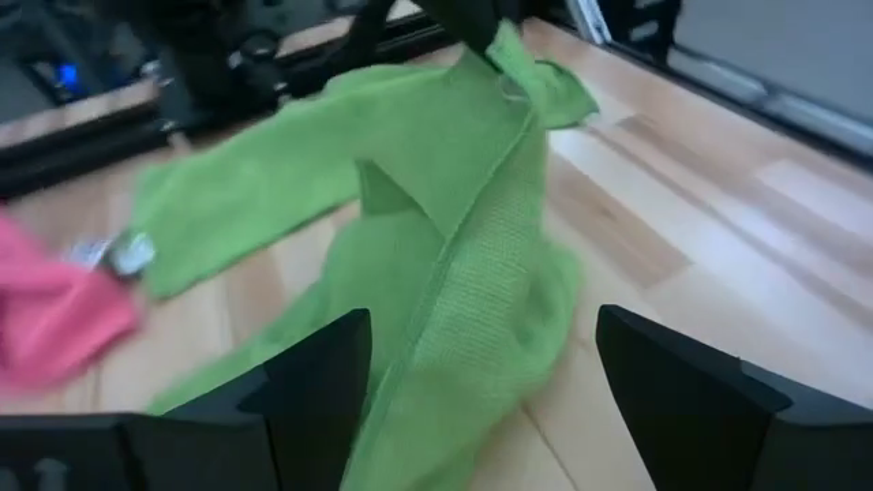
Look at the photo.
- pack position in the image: Pack not visible.
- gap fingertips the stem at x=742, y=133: Not found.
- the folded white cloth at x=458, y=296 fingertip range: No folded white cloth in this image.
